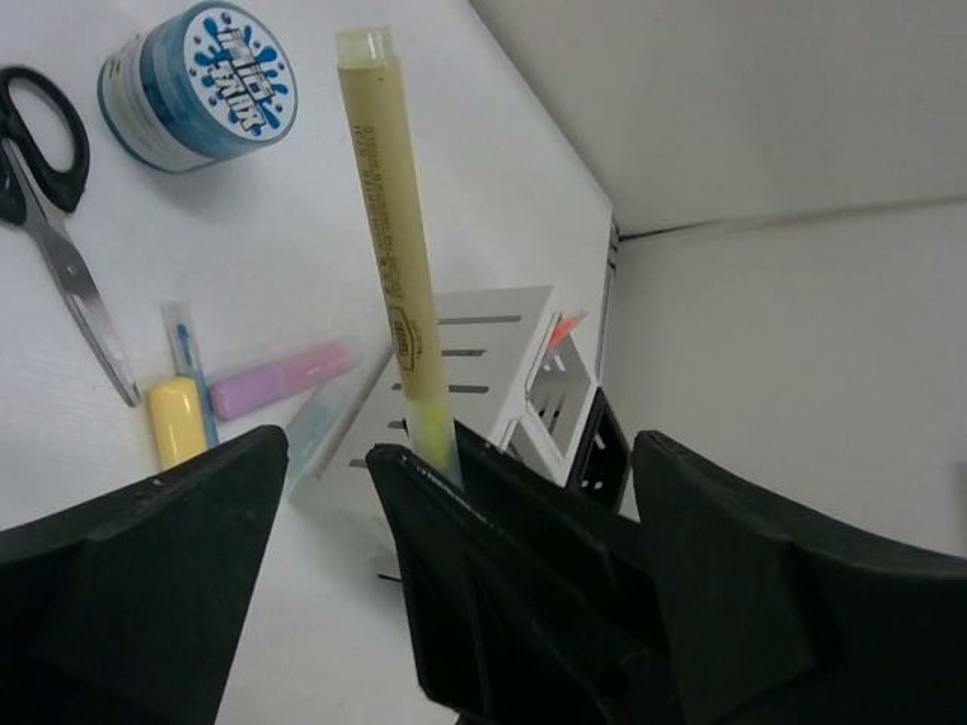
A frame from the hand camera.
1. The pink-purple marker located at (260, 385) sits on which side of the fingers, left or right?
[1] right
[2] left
2
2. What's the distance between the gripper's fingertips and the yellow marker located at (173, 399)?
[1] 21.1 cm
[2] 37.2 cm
1
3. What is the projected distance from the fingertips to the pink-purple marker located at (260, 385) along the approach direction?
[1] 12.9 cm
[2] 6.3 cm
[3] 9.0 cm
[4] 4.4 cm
1
